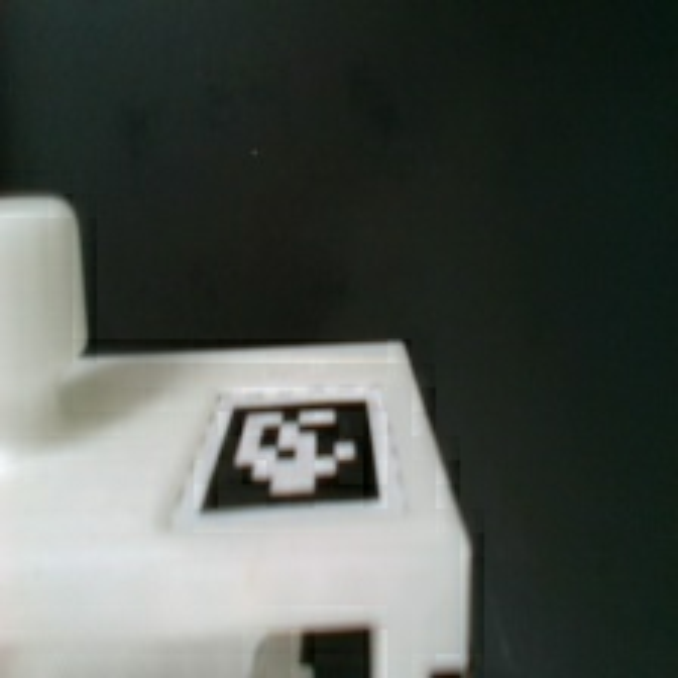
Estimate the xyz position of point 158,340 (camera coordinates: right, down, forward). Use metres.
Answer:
(-0.053, 0.001, 0.136)

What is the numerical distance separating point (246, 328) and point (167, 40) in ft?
0.156

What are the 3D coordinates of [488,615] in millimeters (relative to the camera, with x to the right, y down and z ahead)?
(46, 51, 152)

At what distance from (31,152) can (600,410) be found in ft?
0.548

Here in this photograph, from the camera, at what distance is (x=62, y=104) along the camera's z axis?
12.7 centimetres

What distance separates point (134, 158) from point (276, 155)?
38 mm

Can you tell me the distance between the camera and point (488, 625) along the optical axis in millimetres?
153

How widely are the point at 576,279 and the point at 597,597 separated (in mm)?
60

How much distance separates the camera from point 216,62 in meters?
0.127

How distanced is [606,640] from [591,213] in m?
0.079

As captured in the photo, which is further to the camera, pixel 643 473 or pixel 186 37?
pixel 643 473

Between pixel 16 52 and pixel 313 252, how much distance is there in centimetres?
8.2

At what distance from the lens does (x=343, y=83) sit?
0.425 ft

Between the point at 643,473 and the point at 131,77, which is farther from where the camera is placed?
the point at 643,473

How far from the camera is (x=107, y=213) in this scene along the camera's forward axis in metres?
0.131

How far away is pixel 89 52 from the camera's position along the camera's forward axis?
0.411 ft

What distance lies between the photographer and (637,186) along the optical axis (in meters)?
0.137

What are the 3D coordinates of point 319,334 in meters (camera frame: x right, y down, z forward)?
(-0.007, 0.000, 0.138)

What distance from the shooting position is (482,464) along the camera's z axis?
0.146 meters

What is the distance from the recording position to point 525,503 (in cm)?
14.8
